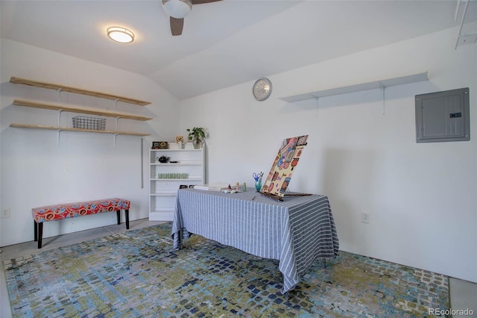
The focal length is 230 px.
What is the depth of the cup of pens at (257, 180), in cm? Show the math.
Opposite edges: (255, 172), (258, 192)
Actual size ≈ 23.2 cm
Size in pixels = sqrt((258 - 255)^2 + (192 - 172)^2) = 20 px
Distance = focal length * actual size / size in pixels = 230 * 23.2 / 20 = 266.8 cm
